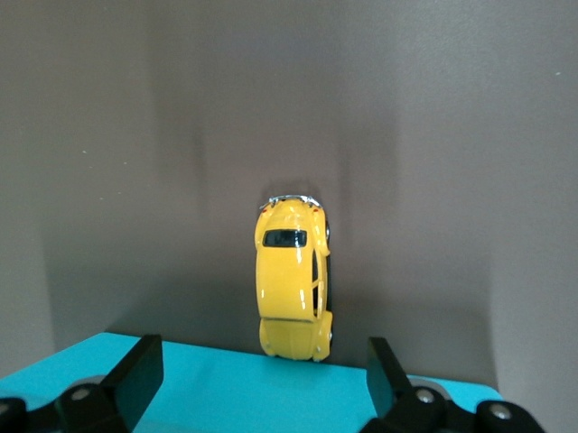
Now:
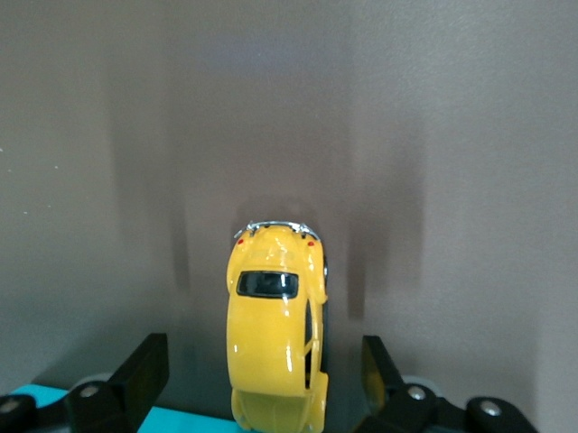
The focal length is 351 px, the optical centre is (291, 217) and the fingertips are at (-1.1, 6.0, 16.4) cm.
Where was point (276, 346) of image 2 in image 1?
[291, 281]
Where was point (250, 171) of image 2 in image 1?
[269, 158]
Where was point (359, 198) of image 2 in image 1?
[351, 176]
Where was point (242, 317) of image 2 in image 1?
[267, 261]
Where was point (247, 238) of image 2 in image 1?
[269, 208]
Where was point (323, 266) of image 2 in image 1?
[326, 228]
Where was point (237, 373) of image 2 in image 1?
[264, 302]
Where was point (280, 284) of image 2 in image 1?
[294, 238]
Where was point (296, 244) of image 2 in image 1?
[305, 211]
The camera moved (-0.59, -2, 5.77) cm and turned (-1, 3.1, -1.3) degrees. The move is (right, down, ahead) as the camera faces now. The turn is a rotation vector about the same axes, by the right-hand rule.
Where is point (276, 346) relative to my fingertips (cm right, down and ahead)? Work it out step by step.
Match in image 1: (291, 281)
Lens distortion: small
With the camera's turn undone = (291, 281) rotated by (1, -3.1, 1.3) degrees = (271, 275)
Disparity in y = 275 - 346 = -71 px
Pixels from centre = 275 - 217 = 58 px
Depth = (focal length * move down - pixels from centre * move ahead) / disparity = (351 * (-2) - 58 * 5.77) / (-71) = (-702 - 334.66) / (-71) = -1036.66 / (-71) = 14.6 cm
Right of the camera = (x - centre x) * depth / focal length = (276 - 291) * 14.6 / 351 = -0.6 cm
Down from the camera = (y - centre y) * depth / focal length = (346 - 217) * 14.6 / 351 = 5.4 cm
From the fingertips = (right, down, depth) - fingertips = (-0.6, 5.4, 14.6) - (-1.1, 6.0, 16.4) = (0.5, -0.6, -1.8) cm
If I closed now, would that point be between the fingertips? yes
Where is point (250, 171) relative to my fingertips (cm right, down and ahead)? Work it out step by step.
Match in image 1: (269, 158)
Lens distortion: small, but the parallax is too slight for a reliable depth
Depth by eye ~ 17.1 cm
Right of the camera = (x - centre x) * depth / focal length = (250 - 291) * 17.1 / 351 = -2.0 cm
Down from the camera = (y - centre y) * depth / focal length = (171 - 217) * 17.1 / 351 = -2.2 cm
From the fingertips = (right, down, depth) - fingertips = (-2.0, -2.2, 17.1) - (-1.1, 6.0, 16.4) = (-0.9, -8.2, 0.7) cm
If I closed now, would that point be between the fingertips? no
